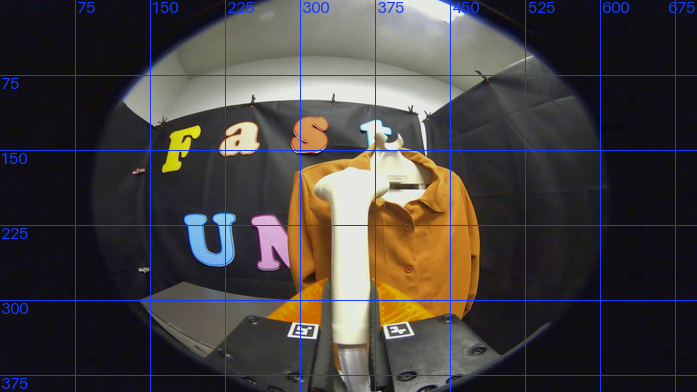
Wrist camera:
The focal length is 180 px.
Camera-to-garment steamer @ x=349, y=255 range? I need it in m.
approximately 0.125 meters
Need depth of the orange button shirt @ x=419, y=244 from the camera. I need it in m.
approximately 0.322 meters
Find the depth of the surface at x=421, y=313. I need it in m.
approximately 0.078 meters
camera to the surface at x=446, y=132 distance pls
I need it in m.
approximately 0.923 meters
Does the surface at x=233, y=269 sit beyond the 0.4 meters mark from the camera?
yes
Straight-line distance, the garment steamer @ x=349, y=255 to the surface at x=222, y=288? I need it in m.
approximately 0.931 meters
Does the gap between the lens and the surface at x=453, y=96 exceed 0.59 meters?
yes
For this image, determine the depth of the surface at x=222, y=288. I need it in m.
approximately 0.618 meters
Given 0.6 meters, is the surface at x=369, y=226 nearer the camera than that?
yes
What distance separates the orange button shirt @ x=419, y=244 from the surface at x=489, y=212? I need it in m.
approximately 0.580 meters
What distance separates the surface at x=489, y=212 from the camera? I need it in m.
approximately 0.632 meters
